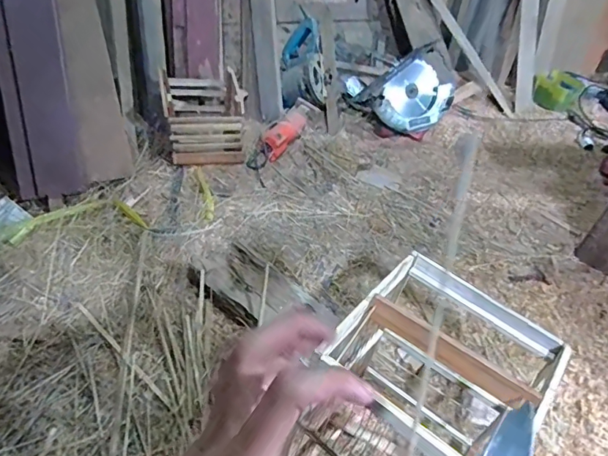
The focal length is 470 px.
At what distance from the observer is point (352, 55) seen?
1700 millimetres

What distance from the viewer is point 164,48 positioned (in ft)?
4.271

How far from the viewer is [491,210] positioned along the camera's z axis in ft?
4.149

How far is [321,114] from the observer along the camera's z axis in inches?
57.38

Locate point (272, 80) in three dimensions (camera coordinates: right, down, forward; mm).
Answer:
(-94, -435, 1396)

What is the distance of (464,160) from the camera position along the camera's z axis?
1.425 m

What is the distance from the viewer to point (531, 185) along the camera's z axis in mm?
1391

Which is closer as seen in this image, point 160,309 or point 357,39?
point 160,309

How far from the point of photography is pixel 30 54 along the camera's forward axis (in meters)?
1.006

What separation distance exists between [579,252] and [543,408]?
2.608 ft

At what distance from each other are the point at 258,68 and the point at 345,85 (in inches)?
13.03

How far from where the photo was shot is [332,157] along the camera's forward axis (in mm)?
1359

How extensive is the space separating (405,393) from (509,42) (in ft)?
4.442

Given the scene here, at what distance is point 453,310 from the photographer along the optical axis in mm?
1020

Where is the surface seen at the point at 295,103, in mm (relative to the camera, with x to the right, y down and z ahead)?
(-25, -376, 1427)

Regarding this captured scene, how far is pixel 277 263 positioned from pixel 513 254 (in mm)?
568

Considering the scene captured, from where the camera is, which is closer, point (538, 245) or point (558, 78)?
point (538, 245)

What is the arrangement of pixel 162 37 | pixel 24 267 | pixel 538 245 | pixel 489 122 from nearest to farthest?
1. pixel 24 267
2. pixel 538 245
3. pixel 162 37
4. pixel 489 122

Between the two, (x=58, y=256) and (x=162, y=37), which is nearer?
(x=58, y=256)

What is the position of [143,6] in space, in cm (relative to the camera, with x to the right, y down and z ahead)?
(-41.3, -56.9, 121.7)

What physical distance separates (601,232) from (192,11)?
115.8 centimetres

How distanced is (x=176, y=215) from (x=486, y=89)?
3.821 ft

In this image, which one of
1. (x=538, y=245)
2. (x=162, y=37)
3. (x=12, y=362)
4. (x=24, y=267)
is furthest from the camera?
(x=162, y=37)
